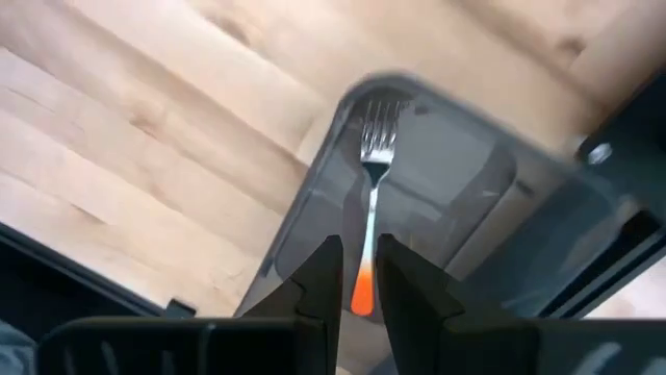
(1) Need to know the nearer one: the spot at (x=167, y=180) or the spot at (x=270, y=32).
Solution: The spot at (x=270, y=32).
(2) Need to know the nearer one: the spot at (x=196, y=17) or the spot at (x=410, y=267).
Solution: The spot at (x=410, y=267).
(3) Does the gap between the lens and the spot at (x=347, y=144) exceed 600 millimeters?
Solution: No.
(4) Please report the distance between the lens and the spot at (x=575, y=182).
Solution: Approximately 224 millimeters.
